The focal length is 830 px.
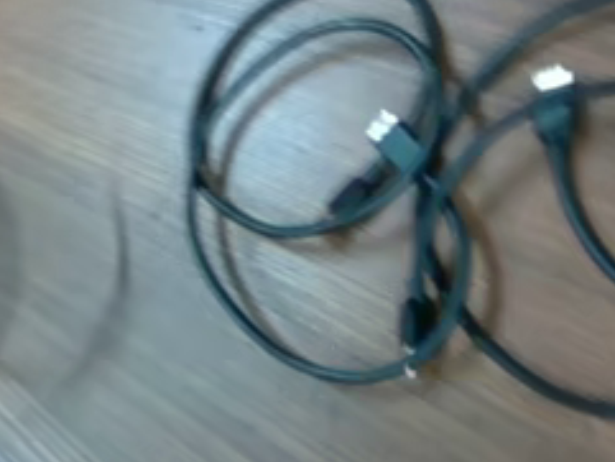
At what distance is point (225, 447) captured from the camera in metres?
0.38

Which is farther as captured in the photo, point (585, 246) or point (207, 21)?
point (207, 21)

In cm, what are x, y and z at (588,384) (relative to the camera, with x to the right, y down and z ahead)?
(10.2, 5.8, 33.4)

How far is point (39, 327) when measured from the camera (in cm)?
43.9

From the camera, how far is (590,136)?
0.35m

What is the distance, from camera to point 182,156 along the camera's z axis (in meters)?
0.43

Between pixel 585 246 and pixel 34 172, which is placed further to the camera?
pixel 34 172

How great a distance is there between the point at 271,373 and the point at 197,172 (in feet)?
0.35

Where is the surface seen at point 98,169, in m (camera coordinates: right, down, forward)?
(-0.116, -0.034, 0.446)

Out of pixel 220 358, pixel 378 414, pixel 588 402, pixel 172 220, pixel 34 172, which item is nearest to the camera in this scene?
pixel 588 402

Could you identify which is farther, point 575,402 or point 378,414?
point 378,414

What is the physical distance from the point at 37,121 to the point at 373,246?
8.75 inches

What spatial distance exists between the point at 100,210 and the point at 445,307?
19.1cm

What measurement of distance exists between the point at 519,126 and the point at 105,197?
0.688 ft

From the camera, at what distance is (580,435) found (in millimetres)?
331

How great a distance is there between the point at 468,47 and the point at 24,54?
0.27 metres

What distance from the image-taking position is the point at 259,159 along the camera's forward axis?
40.8 centimetres

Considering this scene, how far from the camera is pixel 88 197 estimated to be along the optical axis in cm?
44.4

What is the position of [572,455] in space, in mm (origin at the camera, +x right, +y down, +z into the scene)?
(96, 84, 330)

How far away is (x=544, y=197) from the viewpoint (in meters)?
0.35

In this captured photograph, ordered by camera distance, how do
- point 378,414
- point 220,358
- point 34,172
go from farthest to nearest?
point 34,172 > point 220,358 > point 378,414

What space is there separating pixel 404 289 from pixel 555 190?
0.233ft

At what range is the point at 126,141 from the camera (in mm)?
442
